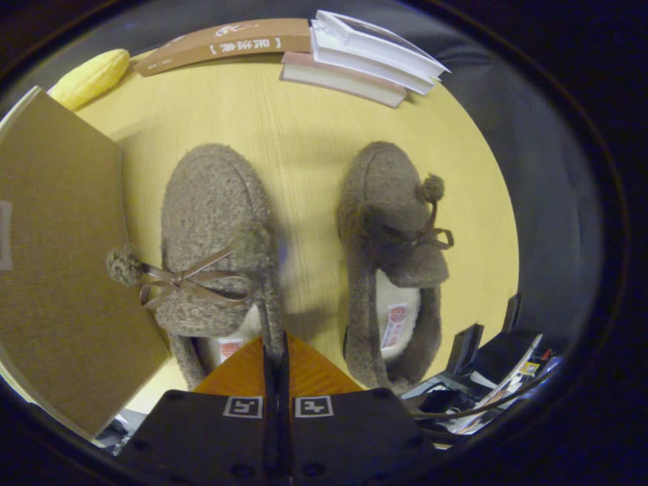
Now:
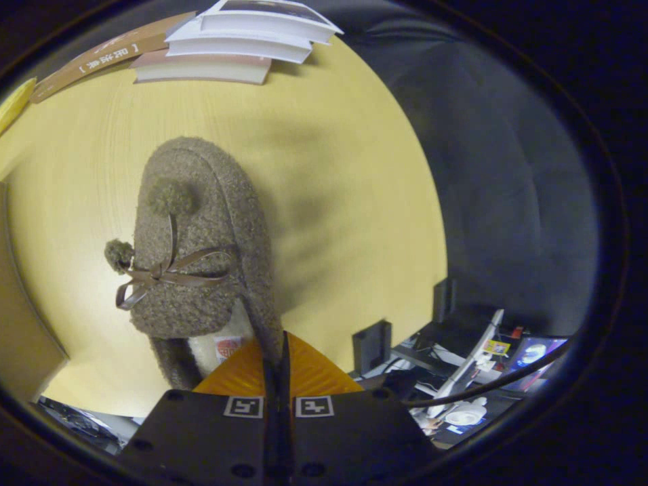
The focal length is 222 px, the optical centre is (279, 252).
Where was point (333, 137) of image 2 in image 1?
[449, 164]
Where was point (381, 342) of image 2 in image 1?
[470, 347]
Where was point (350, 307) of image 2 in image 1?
[458, 309]
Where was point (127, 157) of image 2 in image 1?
[292, 150]
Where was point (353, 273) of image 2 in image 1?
[464, 279]
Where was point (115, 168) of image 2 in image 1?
[280, 157]
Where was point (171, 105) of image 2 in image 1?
[325, 111]
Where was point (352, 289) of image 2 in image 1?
[462, 293]
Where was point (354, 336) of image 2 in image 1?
[457, 335]
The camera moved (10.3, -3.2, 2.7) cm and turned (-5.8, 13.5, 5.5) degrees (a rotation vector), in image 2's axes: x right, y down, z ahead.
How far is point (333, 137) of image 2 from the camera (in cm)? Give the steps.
In image 1: (449, 164)
Lens distortion: too large to triangulate
Estimated depth ≈ 21.9 cm
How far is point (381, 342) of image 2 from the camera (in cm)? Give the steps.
In image 1: (470, 347)
Lens distortion: too large to triangulate
Estimated depth ≈ 25.0 cm
